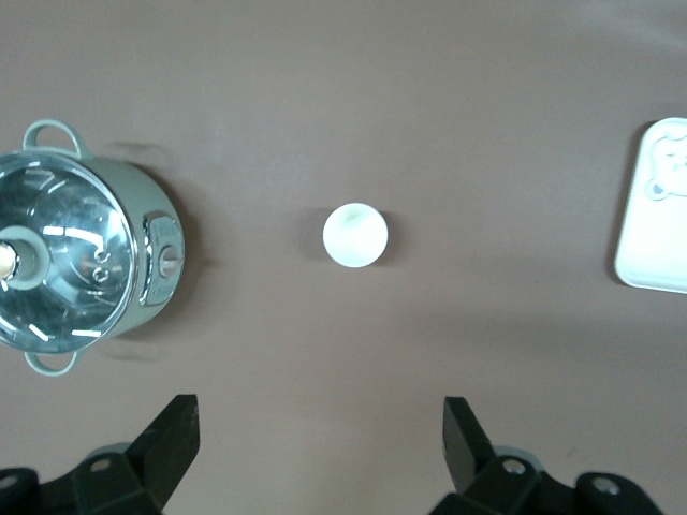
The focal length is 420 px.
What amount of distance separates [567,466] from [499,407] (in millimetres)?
134

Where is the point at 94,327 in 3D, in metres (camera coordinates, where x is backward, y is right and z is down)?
(-0.507, -0.309, 0.081)

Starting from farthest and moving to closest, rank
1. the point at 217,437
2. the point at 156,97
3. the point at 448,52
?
the point at 217,437 → the point at 156,97 → the point at 448,52

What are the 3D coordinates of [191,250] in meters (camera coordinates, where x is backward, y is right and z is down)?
(-0.609, -0.228, -0.017)

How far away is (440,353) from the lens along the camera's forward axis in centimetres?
59.8

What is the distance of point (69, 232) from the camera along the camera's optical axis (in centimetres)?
54.1

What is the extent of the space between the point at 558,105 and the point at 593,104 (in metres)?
0.044

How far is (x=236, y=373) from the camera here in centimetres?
62.8

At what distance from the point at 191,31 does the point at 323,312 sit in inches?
17.05

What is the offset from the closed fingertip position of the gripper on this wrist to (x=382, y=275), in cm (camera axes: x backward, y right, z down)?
(-42.7, 6.1, -4.4)

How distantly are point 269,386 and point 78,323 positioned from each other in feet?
0.886

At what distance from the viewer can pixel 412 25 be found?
1.794 feet

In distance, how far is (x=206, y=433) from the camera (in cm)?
64.4

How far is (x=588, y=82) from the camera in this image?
0.539m

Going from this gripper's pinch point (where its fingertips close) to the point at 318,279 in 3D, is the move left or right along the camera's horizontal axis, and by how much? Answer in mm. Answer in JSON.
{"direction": "left", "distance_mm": 31}

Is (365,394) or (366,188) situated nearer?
(366,188)

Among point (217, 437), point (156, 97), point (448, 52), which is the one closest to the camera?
point (448, 52)

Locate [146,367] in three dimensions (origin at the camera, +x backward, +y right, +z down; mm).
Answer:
(-638, -309, 163)

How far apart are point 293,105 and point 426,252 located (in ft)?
0.900

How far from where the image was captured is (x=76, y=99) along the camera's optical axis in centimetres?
59.4

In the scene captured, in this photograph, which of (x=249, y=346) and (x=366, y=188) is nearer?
(x=366, y=188)

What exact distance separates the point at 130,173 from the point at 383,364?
431mm

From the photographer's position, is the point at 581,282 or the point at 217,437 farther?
the point at 217,437

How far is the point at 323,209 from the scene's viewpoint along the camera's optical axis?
0.587m

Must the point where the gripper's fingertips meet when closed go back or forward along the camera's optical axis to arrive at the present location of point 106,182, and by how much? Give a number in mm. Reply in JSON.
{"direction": "forward", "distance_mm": 311}

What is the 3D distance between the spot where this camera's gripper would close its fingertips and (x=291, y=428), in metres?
0.510

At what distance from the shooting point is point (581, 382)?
0.587 metres
